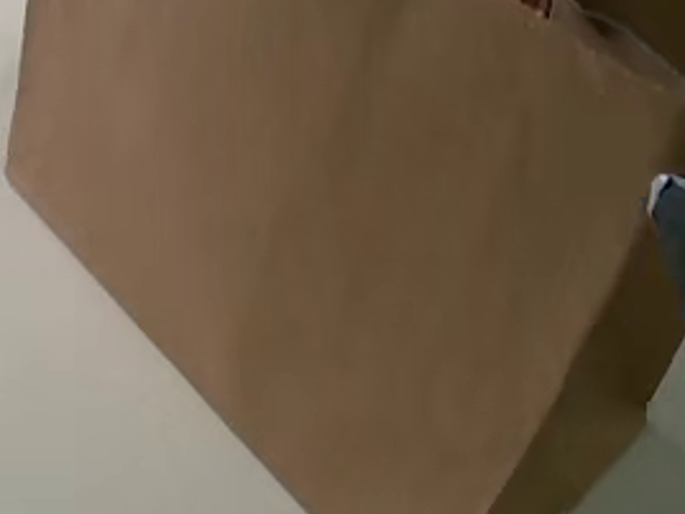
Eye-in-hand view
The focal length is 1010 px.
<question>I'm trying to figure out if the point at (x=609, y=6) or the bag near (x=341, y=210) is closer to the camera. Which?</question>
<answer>The point at (x=609, y=6).</answer>
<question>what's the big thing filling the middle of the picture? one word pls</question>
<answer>Bag</answer>
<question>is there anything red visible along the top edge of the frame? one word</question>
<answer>Yes</answer>
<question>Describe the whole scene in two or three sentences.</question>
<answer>A plain brown paper bag or box-like container fills most of the frame, tilted at an angle against a pale off-white surface. A bit of something reddish shows at its opening near the top right. A blue-grey object with a whitish edge pokes in at the right side.</answer>
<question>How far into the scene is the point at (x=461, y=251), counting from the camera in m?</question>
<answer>0.209 m.</answer>
